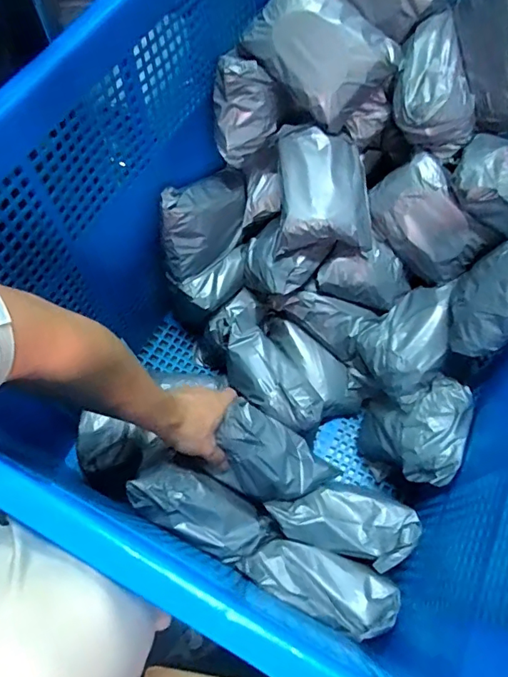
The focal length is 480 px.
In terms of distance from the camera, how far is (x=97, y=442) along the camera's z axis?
2.120 ft

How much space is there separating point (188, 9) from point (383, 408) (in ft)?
1.856

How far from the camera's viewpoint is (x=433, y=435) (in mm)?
623

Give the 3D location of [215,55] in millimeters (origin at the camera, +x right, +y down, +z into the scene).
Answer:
(-51, -373, 636)

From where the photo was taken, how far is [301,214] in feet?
2.095

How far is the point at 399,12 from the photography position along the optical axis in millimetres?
616

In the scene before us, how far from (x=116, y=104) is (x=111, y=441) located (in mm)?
412

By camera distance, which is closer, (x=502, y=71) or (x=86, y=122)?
(x=86, y=122)

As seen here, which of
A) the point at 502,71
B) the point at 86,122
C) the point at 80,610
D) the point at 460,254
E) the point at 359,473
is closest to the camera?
the point at 80,610

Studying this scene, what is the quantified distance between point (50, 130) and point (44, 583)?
376 millimetres

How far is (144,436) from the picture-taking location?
683mm

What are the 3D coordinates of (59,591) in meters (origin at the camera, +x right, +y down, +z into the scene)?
(-0.097, 0.127, 0.241)

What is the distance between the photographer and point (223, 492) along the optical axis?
2.060 ft

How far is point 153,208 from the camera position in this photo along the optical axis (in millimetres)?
661

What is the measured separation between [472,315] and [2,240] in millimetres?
520

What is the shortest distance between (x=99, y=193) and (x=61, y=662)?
18.24 inches

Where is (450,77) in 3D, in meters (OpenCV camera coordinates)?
(0.239, -0.316, 0.584)

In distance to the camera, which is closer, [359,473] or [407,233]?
[407,233]

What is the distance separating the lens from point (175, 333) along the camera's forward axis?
33.73 inches

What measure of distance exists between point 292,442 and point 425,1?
1.932ft

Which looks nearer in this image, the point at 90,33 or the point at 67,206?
the point at 90,33

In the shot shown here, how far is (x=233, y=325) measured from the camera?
0.730 m

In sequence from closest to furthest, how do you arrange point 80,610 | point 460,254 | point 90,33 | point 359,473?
point 80,610
point 90,33
point 460,254
point 359,473
